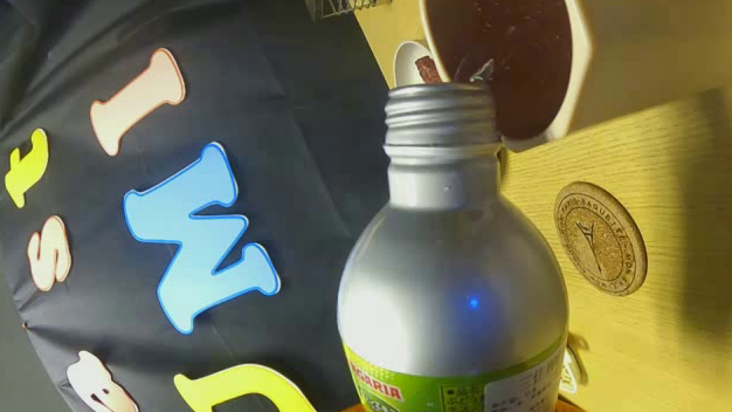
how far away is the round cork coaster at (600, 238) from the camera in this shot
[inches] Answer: 8.6 in.
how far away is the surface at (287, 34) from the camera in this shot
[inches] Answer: 28.1 in.
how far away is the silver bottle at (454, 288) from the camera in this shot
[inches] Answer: 3.0 in.
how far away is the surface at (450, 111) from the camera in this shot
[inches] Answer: 3.2 in.
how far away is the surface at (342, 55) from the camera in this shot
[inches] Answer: 27.9 in.
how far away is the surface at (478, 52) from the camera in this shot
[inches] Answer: 4.6 in.
